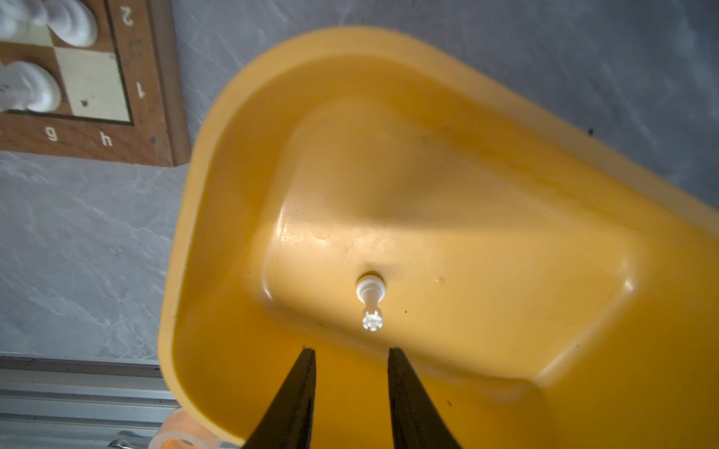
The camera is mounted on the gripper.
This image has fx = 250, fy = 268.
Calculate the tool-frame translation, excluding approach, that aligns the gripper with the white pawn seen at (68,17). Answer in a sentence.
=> In gripper coordinates, pointing the fingers straight at the white pawn seen at (68,17) calls for a shift of 10.5 centimeters to the left and 10.8 centimeters up.
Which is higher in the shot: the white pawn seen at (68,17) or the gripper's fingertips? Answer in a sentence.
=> In the shot, the white pawn seen at (68,17) appears higher than the gripper's fingertips.
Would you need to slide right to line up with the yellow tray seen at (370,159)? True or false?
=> True.
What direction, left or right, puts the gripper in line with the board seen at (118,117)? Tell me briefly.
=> Left, that's it.
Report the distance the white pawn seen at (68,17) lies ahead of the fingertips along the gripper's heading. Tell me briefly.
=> Approx. 5.7 centimeters.
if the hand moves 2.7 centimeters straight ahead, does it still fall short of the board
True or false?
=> True.
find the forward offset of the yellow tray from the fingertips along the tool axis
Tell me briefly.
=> 6.7 centimeters along the approach axis.
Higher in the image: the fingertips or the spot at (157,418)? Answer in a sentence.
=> In the image, the fingertips appear higher than the spot at (157,418).
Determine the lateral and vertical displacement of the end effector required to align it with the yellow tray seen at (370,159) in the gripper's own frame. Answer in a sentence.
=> It's 1.2 centimeters to the right and 5.4 centimeters up in the gripper's frame.
